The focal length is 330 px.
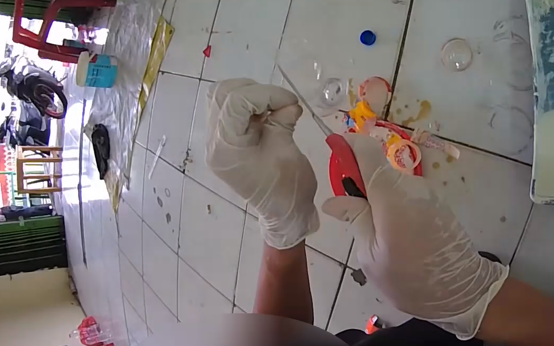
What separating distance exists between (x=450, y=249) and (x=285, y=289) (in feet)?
0.578

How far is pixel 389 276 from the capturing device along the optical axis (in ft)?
0.618

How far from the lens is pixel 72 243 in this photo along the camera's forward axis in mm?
2630

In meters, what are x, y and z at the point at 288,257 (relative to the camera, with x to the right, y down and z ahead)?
(0.009, 0.074, 0.282)

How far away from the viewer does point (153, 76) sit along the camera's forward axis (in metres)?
1.183

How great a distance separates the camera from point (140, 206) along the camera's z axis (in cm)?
131.1

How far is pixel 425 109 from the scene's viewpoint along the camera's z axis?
0.519m

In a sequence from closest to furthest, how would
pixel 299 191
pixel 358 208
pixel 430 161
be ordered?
1. pixel 358 208
2. pixel 299 191
3. pixel 430 161

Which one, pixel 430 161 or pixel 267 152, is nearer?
pixel 267 152

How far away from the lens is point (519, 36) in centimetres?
39.4

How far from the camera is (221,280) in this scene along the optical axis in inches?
37.91

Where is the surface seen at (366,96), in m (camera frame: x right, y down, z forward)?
(0.168, -0.146, 0.590)

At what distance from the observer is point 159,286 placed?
1.265 m

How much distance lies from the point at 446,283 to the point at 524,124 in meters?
0.392

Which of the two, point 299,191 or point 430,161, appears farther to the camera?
point 430,161

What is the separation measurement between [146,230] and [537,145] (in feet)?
4.408

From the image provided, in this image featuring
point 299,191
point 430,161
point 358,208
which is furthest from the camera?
point 430,161

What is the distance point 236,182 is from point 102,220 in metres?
1.849

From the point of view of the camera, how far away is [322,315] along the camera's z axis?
68.9cm

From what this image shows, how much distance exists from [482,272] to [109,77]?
5.608 feet

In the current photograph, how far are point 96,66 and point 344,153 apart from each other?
1.607 metres

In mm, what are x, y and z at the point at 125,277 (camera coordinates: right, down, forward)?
(-843, 567, 1574)

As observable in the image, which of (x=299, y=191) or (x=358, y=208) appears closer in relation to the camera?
(x=358, y=208)
